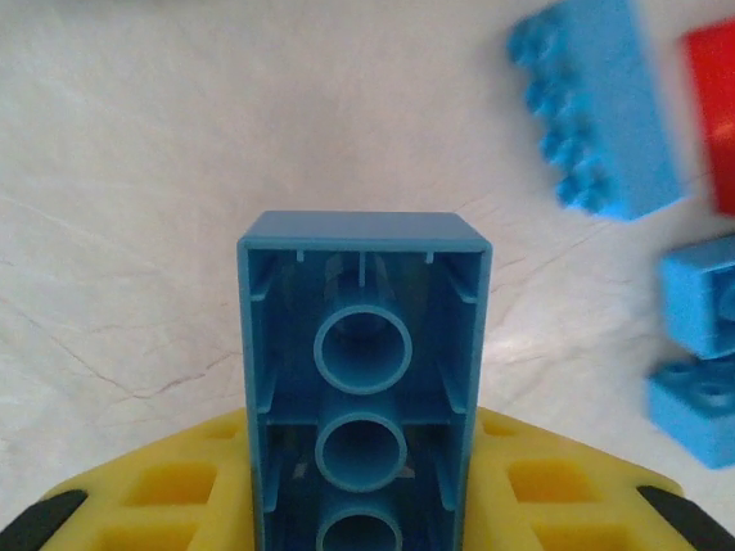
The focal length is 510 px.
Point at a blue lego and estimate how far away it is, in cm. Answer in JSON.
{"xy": [364, 303], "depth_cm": 7.1}
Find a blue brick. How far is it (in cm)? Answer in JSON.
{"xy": [717, 281], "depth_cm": 16.0}
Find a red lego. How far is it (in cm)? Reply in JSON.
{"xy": [731, 50], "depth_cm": 14.6}
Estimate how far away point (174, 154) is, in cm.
15.4
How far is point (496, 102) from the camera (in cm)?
16.0
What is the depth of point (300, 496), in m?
0.08
